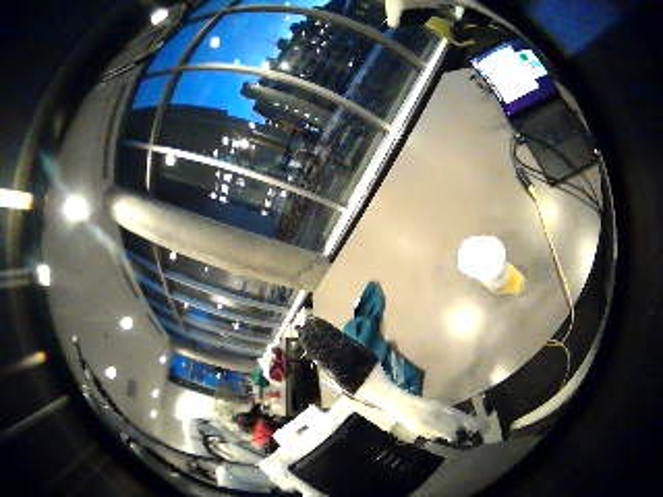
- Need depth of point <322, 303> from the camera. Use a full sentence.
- Looking through the camera, point <322, 303> is about 1098 millimeters away.
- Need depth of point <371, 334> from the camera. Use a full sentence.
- Looking through the camera, point <371, 334> is about 505 millimeters away.
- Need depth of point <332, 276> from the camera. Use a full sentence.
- Looking through the camera, point <332, 276> is about 1080 millimeters away.
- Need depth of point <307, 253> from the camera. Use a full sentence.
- Looking through the camera, point <307, 253> is about 2186 millimeters away.
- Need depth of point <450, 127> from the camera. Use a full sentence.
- Looking through the camera, point <450, 127> is about 451 millimeters away.
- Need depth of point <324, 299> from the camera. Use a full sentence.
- Looking through the camera, point <324, 299> is about 1083 millimeters away.
